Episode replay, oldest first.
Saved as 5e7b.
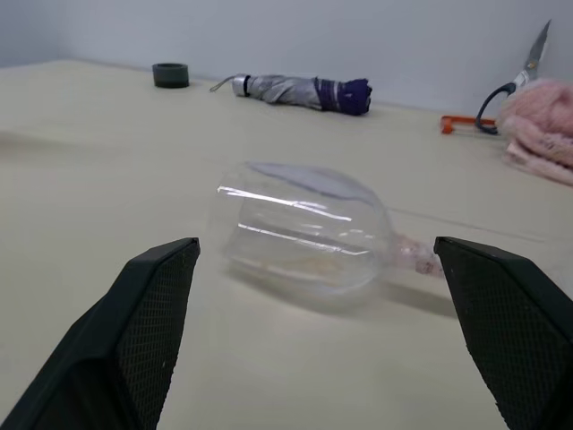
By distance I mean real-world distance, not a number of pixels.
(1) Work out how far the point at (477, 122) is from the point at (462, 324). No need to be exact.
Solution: 0.53 metres.
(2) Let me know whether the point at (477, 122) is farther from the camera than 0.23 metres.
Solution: Yes.
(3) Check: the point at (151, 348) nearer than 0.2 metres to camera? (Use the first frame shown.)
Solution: Yes.
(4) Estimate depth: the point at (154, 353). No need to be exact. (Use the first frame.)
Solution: 0.07 metres.
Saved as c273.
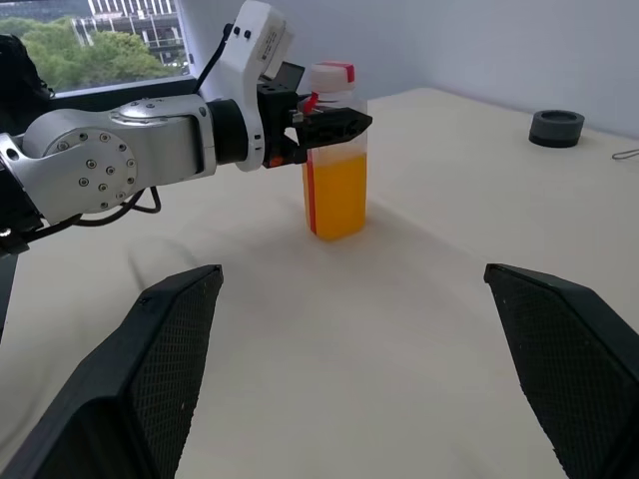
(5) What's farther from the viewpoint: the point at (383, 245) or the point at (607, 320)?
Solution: The point at (383, 245).
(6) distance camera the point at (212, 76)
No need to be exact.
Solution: 0.33 metres.
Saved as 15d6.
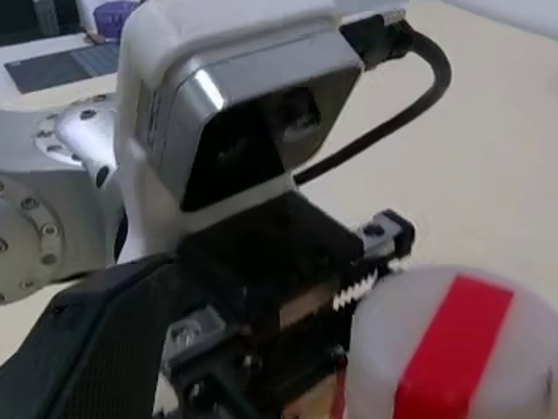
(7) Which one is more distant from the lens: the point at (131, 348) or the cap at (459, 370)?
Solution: The cap at (459, 370).
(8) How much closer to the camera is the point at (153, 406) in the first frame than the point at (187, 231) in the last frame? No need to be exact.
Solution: 0.11 metres.
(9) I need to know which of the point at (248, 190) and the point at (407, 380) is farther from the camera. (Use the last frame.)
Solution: The point at (248, 190).
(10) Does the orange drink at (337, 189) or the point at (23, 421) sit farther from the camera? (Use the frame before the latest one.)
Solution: The orange drink at (337, 189).
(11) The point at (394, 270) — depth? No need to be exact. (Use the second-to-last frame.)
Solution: 0.35 metres.
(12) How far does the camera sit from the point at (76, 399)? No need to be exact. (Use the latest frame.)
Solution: 0.07 metres.
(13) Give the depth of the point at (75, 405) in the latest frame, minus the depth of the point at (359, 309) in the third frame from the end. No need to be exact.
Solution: -0.13 metres.
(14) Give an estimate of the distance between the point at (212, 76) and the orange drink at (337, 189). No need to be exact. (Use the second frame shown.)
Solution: 0.15 metres.
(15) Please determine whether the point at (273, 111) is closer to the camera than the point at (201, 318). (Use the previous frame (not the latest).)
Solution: No.
